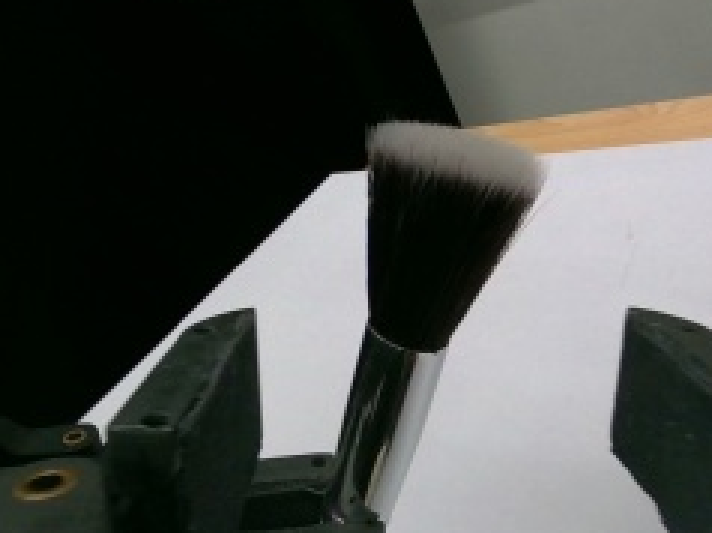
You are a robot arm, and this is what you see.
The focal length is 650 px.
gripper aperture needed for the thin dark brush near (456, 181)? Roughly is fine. roughly 2 centimeters
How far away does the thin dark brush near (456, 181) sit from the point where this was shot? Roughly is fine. Its depth is about 9 centimeters.
